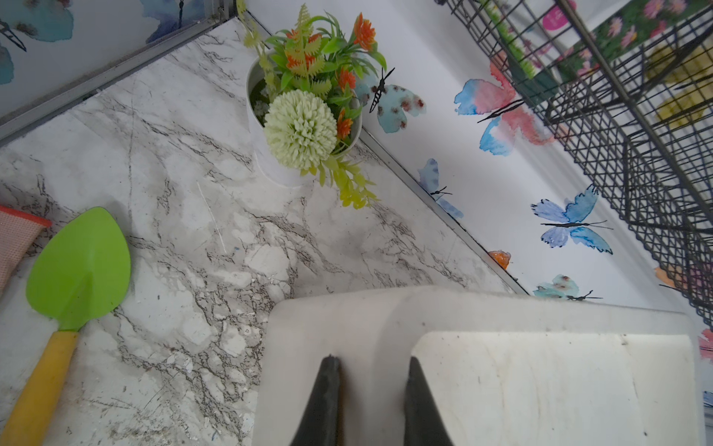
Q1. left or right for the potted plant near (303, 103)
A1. Left.

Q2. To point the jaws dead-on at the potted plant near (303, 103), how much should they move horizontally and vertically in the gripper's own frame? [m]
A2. Left 0.047 m / up 0.081 m.

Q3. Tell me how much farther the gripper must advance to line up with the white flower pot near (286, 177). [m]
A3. 0.263 m.

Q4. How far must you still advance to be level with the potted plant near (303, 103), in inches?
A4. 6.6 in.

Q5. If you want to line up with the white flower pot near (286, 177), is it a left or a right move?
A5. Left.

